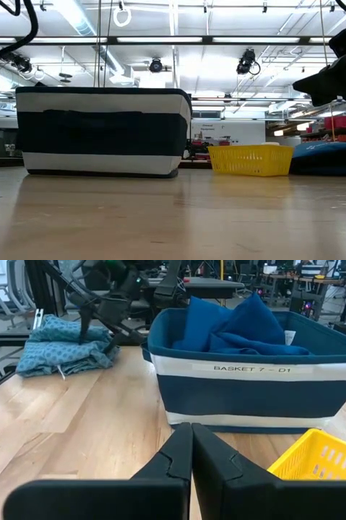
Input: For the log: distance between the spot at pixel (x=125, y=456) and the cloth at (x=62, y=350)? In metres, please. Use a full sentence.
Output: Measured in 3D, the distance from the spot at pixel (x=125, y=456) to the cloth at (x=62, y=350) is 0.335 m.
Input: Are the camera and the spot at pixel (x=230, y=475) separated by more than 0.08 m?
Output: No.
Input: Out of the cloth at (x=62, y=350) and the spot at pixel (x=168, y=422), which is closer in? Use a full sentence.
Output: Looking at the cloth at (x=62, y=350) and the spot at pixel (x=168, y=422), the camera sits closer to the spot at pixel (x=168, y=422).
